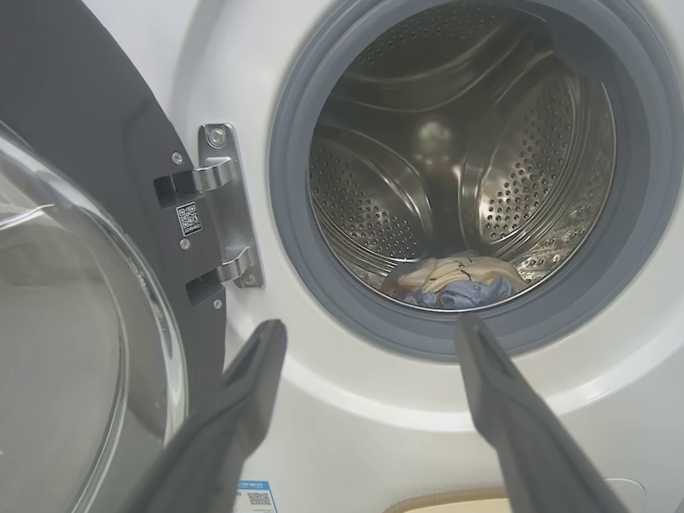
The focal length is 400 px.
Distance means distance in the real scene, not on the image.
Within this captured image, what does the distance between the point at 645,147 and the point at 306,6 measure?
0.863 ft

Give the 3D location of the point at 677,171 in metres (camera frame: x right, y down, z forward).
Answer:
(0.253, -0.065, 0.265)

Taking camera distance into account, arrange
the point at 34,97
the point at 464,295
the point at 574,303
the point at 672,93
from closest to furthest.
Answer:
1. the point at 34,97
2. the point at 672,93
3. the point at 574,303
4. the point at 464,295

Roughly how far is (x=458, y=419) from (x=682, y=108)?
1.092ft

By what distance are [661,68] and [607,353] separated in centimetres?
24.9

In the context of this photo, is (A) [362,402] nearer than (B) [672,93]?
No

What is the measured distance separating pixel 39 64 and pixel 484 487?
504mm

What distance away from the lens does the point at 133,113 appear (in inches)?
8.75

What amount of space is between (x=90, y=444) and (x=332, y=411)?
0.717 feet

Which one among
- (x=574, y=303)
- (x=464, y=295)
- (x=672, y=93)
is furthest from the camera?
(x=464, y=295)

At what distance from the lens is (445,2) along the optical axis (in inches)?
9.37

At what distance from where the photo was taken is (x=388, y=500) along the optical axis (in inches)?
17.49

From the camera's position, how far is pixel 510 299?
398 millimetres

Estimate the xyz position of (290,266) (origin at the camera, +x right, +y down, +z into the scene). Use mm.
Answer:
(-44, 10, 340)

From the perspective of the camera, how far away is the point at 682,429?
35.3cm

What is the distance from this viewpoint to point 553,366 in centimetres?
36.1

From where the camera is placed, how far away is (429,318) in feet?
1.312

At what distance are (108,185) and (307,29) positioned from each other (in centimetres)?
15.8

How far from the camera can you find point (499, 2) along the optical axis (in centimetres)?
23.6

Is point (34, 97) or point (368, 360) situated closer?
point (34, 97)

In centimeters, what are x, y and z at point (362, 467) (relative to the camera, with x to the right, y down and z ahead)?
(2.3, 23.2, 42.3)

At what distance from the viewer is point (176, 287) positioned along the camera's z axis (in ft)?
0.858
